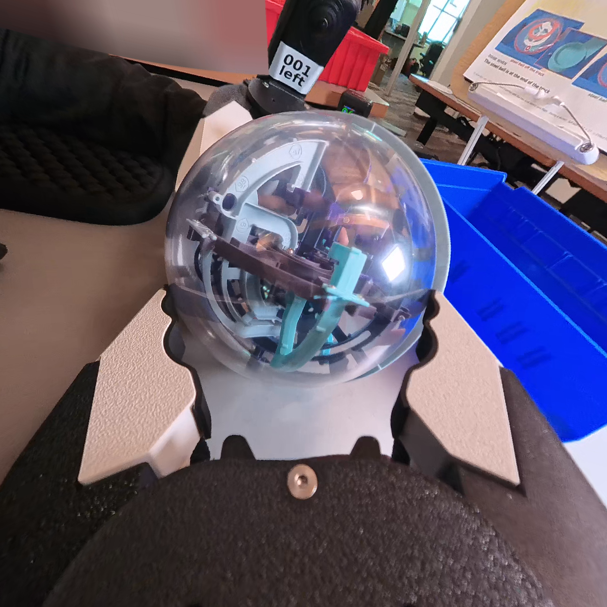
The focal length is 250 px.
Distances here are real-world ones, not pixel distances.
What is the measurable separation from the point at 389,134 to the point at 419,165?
20mm

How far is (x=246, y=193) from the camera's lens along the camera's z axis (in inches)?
4.47

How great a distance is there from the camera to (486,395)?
0.071 m

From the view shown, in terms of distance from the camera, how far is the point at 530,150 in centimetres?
130.9

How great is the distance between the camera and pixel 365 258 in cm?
11.0

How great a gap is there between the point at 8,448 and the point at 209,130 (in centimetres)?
21.5

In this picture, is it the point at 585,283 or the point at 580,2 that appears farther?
the point at 580,2

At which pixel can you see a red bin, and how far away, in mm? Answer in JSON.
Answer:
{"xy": [354, 56], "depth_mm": 656}

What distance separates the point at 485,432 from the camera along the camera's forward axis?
0.204ft

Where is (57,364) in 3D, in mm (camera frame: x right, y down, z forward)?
(-158, 39, 163)

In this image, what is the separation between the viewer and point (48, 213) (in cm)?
22.7

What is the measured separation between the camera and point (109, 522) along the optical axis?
0.047 m

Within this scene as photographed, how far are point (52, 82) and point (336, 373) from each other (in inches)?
14.91

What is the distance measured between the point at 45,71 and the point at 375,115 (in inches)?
29.03

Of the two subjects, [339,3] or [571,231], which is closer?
[339,3]

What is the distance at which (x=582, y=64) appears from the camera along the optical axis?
331mm

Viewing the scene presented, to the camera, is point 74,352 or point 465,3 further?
point 465,3

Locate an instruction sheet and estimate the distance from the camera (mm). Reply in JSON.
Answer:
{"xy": [542, 65], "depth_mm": 357}

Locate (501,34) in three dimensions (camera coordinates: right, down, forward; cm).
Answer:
(29.9, -40.6, 38.5)
